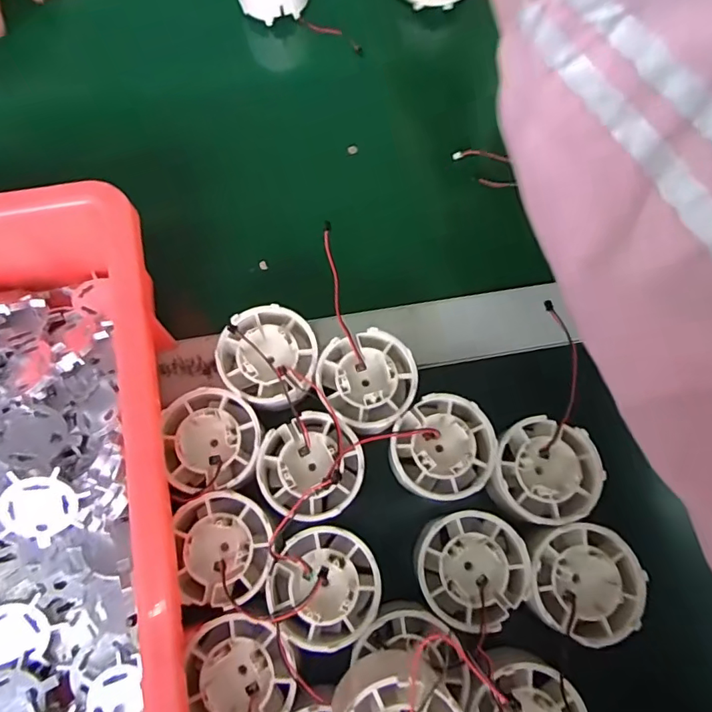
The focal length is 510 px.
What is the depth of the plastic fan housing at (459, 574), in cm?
24.1
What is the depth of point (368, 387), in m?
0.259
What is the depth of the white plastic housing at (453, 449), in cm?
25.8
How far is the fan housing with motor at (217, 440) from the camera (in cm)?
25.9
